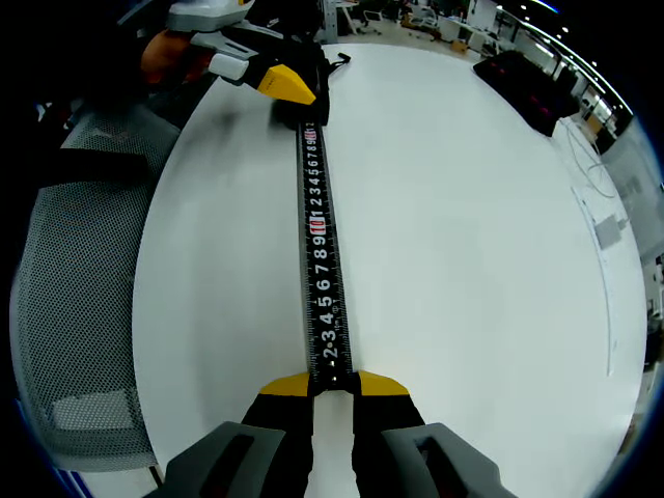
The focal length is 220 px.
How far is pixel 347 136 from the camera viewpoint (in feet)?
0.60

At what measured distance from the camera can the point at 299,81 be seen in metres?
0.13

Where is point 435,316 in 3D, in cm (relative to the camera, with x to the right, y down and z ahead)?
(6.7, 3.4, 13.2)

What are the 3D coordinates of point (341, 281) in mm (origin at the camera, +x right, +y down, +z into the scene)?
(4, 9, 125)

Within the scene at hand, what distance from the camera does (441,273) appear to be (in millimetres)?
141

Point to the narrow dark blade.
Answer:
[320,239]

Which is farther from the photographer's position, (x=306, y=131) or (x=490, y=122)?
(x=490, y=122)

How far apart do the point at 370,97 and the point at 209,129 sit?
0.21m

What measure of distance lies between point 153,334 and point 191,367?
5.2cm

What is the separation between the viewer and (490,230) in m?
0.15

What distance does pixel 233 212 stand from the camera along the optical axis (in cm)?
16.5

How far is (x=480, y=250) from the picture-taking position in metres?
0.14

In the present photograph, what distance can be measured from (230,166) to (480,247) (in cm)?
23.4

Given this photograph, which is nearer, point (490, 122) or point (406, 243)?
point (406, 243)

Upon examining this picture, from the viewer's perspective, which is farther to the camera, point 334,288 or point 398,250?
point 398,250

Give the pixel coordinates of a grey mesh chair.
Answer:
(73, 311)

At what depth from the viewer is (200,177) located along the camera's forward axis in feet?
0.60

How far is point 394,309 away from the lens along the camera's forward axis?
135 millimetres

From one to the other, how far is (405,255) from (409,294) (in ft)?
0.09
